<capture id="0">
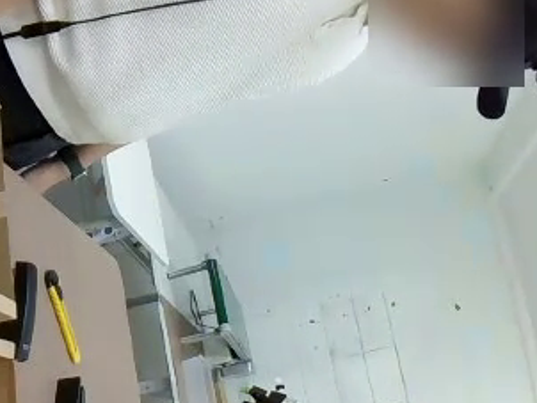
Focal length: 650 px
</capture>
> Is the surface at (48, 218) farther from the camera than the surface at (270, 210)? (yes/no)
No
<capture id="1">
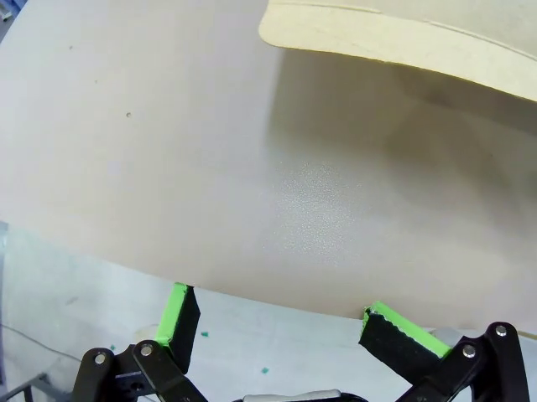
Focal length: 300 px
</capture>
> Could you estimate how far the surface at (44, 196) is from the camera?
The range from the camera to the surface at (44, 196) is 15 centimeters.
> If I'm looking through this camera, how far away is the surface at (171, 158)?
From the viewpoint of this photo, the surface at (171, 158) is 14 centimeters away.
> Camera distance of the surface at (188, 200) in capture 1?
The surface at (188, 200) in capture 1 lies at roughly 14 centimeters from the camera.
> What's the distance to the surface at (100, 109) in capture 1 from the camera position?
The depth of the surface at (100, 109) in capture 1 is 15 centimeters.
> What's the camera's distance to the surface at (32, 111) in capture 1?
The z-distance from the camera to the surface at (32, 111) in capture 1 is 15 centimeters.
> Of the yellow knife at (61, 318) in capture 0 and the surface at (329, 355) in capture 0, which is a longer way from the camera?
Of the two, the yellow knife at (61, 318) in capture 0 and the surface at (329, 355) in capture 0, the farther is the surface at (329, 355) in capture 0.
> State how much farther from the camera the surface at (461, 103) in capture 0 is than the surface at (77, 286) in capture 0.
The offset in depth of the surface at (461, 103) in capture 0 relative to the surface at (77, 286) in capture 0 is 260 centimeters.
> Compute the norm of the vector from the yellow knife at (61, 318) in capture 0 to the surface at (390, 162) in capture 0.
The Euclidean distance from the yellow knife at (61, 318) in capture 0 to the surface at (390, 162) in capture 0 measures 326 centimeters.
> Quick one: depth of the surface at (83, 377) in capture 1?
The surface at (83, 377) in capture 1 is at a depth of 7 centimeters.
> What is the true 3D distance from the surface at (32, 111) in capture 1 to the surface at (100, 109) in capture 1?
The direct distance between the surface at (32, 111) in capture 1 and the surface at (100, 109) in capture 1 works out to 6 centimeters.
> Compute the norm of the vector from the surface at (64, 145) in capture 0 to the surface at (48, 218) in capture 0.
Taking depth into account, the surface at (64, 145) in capture 0 and the surface at (48, 218) in capture 0 are 13 centimeters apart.
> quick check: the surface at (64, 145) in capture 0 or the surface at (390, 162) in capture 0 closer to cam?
Of the two, the surface at (64, 145) in capture 0 and the surface at (390, 162) in capture 0, the one nearest the camera is the surface at (64, 145) in capture 0.
